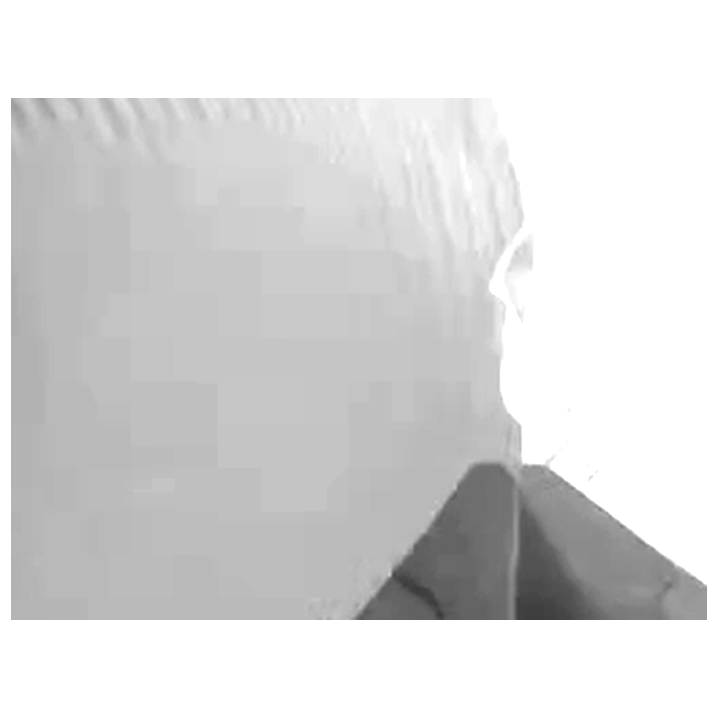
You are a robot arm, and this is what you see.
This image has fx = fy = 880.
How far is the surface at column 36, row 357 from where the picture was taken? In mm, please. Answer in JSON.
{"answer_mm": 165}

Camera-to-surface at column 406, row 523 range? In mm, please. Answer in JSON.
{"answer_mm": 163}

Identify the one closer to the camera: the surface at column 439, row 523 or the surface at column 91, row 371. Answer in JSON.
{"answer": "surface at column 439, row 523"}

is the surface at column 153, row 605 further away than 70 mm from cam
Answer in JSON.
{"answer": true}

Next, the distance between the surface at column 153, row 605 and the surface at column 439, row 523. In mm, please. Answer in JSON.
{"answer_mm": 92}

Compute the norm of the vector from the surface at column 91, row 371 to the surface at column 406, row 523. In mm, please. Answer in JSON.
{"answer_mm": 64}

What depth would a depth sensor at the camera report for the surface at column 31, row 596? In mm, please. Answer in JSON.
{"answer_mm": 162}

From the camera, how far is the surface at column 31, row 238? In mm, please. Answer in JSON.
{"answer_mm": 167}

